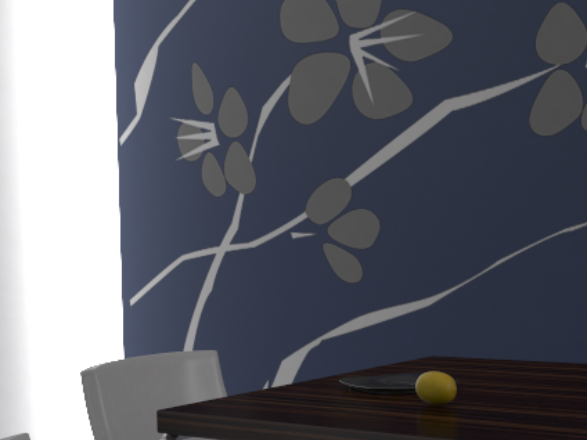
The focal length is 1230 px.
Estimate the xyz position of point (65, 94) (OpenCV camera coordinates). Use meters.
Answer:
(-1.06, -0.58, 5.65)

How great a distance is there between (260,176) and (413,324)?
898 millimetres

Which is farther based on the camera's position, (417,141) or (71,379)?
(71,379)

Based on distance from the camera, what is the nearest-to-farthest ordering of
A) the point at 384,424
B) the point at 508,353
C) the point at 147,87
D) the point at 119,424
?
the point at 384,424, the point at 119,424, the point at 508,353, the point at 147,87

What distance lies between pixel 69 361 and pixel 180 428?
10.6ft

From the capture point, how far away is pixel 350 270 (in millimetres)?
4761

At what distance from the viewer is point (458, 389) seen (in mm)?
2768

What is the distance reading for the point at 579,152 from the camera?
166 inches

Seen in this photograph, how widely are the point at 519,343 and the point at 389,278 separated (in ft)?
1.84

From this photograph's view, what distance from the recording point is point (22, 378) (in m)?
5.39

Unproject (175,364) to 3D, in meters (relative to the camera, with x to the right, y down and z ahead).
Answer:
(-0.34, 0.41, 3.48)

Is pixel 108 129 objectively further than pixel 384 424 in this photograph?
Yes

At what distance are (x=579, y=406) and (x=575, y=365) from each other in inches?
26.4

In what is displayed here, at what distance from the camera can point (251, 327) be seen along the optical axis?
16.6 feet

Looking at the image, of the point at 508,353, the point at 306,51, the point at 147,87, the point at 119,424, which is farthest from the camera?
the point at 147,87

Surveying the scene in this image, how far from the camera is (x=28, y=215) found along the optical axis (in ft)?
17.9

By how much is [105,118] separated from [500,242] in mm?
2263

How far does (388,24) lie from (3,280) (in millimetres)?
2027

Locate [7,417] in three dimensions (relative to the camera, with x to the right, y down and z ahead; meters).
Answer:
(-1.25, 0.86, 5.32)

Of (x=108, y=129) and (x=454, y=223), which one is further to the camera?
(x=108, y=129)

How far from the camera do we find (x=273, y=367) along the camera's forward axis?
4991 mm

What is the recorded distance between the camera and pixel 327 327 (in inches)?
190

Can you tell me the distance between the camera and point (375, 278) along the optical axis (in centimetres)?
470
